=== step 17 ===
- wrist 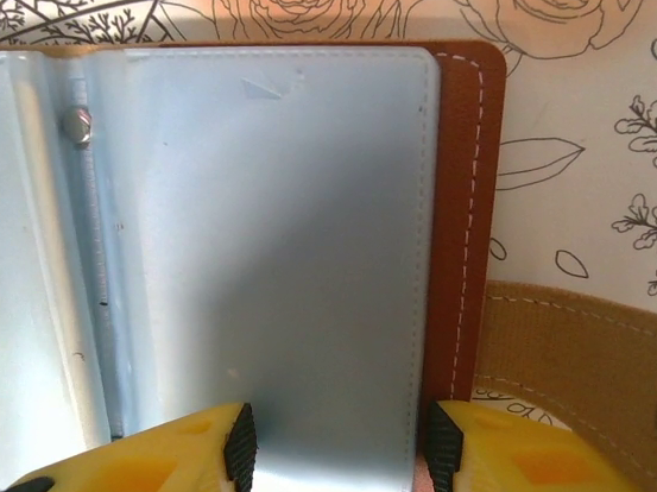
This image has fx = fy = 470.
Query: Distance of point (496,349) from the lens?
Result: Roughly 3.4 inches.
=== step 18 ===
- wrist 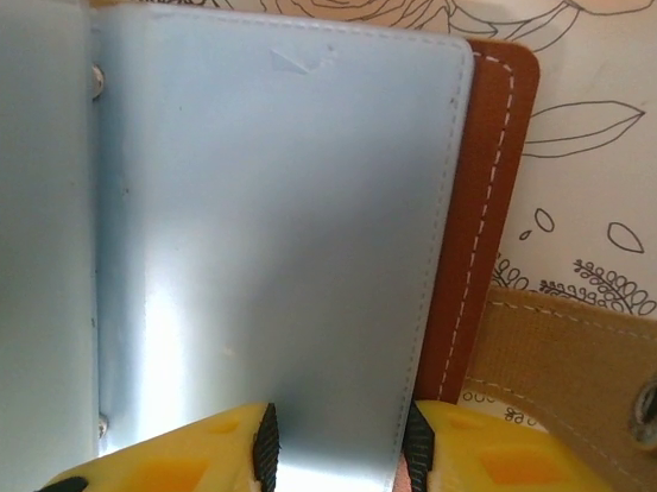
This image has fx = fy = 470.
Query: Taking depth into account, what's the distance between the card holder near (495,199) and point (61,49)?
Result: Roughly 2.9 inches.
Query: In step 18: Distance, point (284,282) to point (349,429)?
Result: Roughly 1.3 inches.
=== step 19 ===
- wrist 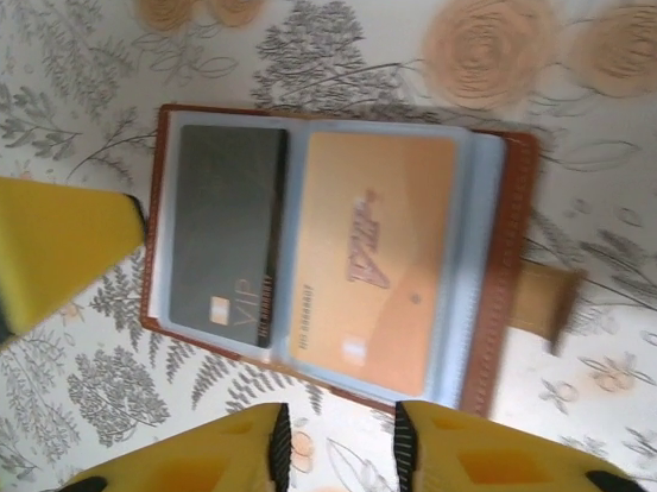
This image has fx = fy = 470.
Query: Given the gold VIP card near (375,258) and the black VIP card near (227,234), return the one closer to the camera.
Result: The gold VIP card.
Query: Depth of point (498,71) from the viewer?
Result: Roughly 5.8 inches.
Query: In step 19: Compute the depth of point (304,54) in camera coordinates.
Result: Roughly 7.1 inches.
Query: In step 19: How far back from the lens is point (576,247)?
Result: Roughly 5.6 inches.
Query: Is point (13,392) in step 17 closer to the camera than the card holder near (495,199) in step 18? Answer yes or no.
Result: No.
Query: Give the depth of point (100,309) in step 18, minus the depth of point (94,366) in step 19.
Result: -6.2 inches.
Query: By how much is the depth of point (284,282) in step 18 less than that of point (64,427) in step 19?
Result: 7.3 inches.
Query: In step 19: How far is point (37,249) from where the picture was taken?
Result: Roughly 4.0 inches.
